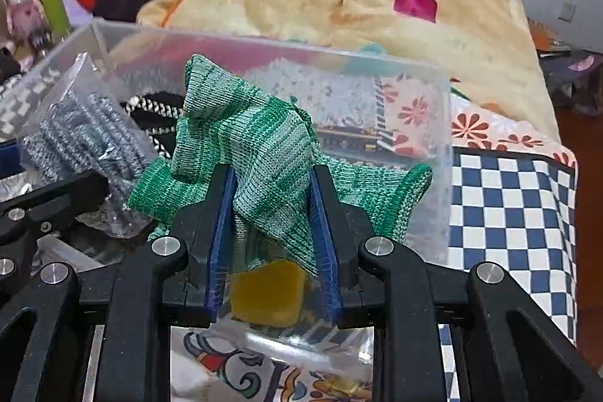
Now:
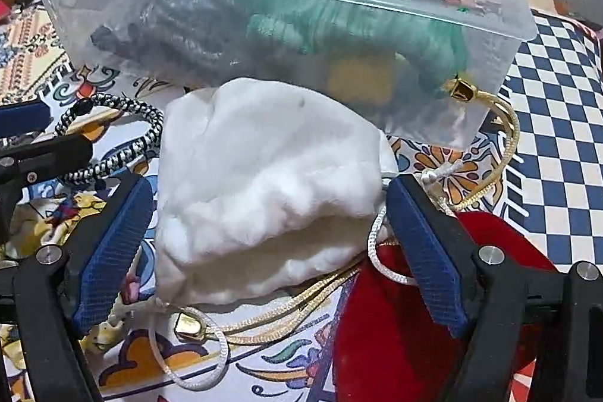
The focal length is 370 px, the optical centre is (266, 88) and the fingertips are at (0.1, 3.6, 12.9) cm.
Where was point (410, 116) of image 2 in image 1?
[317, 337]
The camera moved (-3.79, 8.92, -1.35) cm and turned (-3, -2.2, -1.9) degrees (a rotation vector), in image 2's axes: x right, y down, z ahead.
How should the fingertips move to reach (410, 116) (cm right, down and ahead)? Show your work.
Match in image 1: (317, 337)
Lens distortion: too large to triangulate
Estimated depth ~ 15.5 cm
Right of the camera ~ 6.4 cm
Down from the camera ~ 1.3 cm
From the fingertips = (right, down, depth) - fingertips = (6.4, 1.3, 15.5) - (0.1, 3.6, 12.9) = (6.3, -2.3, 2.6) cm
If I closed now, would that point be between the fingertips? no
